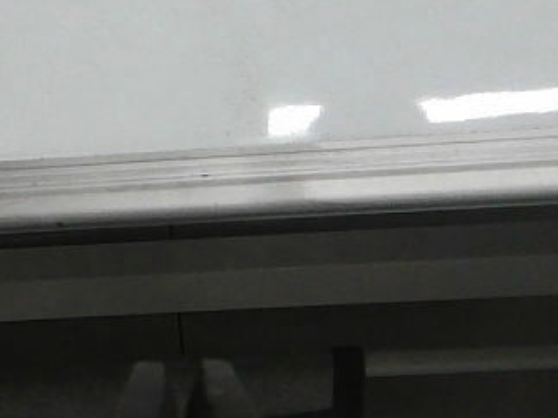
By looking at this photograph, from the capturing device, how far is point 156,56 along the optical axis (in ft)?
0.780

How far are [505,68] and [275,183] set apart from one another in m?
0.071

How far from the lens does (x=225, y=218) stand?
0.239 m

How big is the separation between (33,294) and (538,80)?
0.516ft

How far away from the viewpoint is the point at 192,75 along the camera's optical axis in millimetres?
239

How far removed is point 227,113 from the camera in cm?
24.1

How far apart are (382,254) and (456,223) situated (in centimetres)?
2.2

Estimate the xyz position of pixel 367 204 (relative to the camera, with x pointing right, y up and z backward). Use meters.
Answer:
(0.024, 0.001, -0.242)

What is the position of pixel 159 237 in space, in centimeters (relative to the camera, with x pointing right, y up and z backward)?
(-3.4, -0.8, -24.1)

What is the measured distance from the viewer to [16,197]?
23.8cm

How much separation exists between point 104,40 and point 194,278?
7.4 cm

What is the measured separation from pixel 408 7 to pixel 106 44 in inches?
3.36

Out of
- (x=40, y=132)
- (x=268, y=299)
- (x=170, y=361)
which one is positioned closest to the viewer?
(x=40, y=132)

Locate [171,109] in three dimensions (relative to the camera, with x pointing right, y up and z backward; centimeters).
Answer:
(-3.0, 2.8, -23.9)

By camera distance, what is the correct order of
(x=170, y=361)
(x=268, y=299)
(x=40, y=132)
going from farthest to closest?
(x=170, y=361), (x=268, y=299), (x=40, y=132)

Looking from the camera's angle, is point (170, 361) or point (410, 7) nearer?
point (410, 7)

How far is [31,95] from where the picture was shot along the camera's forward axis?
0.236 meters

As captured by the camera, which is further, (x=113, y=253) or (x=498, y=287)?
(x=498, y=287)

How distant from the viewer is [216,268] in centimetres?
24.7

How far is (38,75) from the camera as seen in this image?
236 millimetres

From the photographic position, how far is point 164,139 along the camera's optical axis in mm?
240

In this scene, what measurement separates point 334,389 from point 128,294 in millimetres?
110

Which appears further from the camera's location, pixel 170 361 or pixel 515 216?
pixel 170 361
